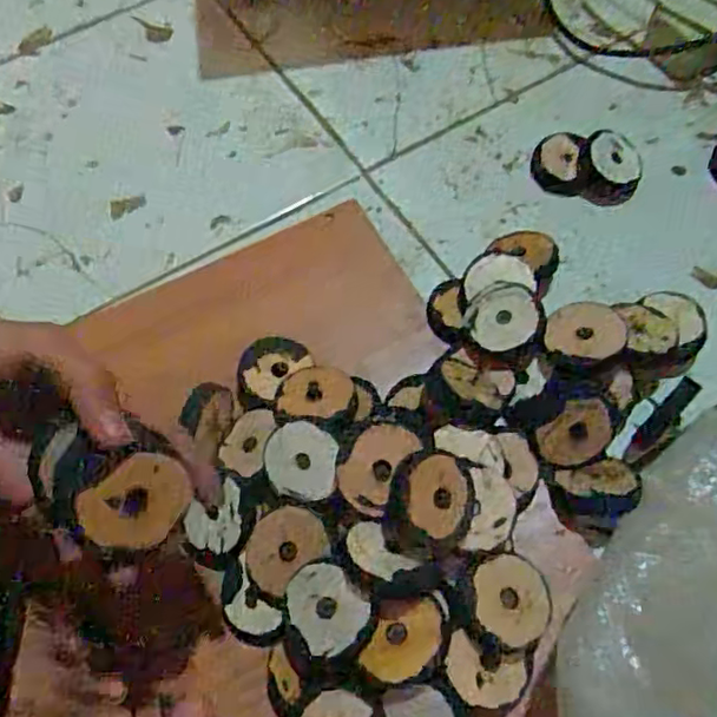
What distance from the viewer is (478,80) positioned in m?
0.608

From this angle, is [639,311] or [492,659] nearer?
[492,659]

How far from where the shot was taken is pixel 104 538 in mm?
290

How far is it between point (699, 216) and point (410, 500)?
1.123 ft

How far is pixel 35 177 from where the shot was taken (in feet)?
1.905

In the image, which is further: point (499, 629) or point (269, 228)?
point (269, 228)

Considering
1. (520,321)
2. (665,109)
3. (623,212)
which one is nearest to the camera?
(520,321)

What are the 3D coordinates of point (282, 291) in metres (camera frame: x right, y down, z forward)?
(-0.056, -0.049, 0.525)

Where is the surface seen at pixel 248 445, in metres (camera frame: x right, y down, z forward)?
(-0.069, 0.054, 0.444)

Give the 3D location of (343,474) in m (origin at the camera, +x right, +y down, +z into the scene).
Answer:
(-0.008, 0.063, 0.384)

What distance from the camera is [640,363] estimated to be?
45.5 cm

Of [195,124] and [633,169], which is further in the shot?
[195,124]

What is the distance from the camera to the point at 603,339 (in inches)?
17.17

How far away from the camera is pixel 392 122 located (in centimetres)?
59.4

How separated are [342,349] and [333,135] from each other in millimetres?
201

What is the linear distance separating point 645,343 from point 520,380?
0.080m

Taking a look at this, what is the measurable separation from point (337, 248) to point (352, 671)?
0.298 metres

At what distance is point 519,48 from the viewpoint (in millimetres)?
625

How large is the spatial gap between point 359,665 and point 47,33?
628 mm

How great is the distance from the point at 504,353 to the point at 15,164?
0.431 m

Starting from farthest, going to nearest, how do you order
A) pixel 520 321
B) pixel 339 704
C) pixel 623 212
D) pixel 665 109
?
pixel 665 109, pixel 623 212, pixel 520 321, pixel 339 704

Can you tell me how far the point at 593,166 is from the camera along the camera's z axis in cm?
54.7

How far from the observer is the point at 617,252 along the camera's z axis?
0.524m
